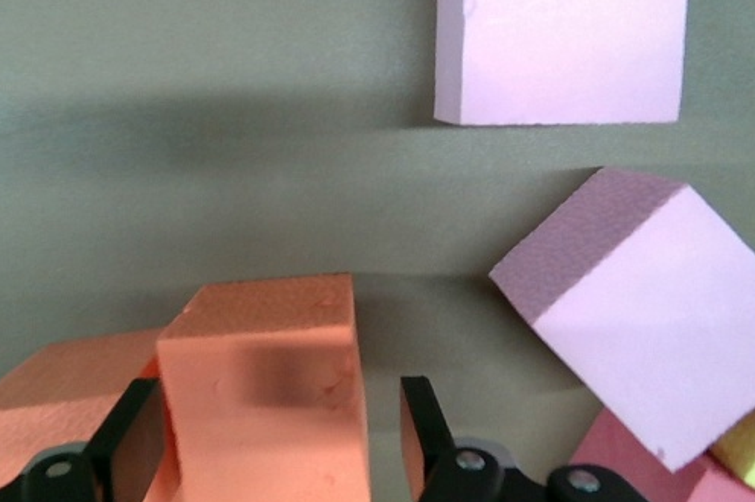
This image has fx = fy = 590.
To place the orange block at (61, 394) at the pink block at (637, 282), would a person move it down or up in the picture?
Up
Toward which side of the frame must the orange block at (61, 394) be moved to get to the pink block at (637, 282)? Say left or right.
Right
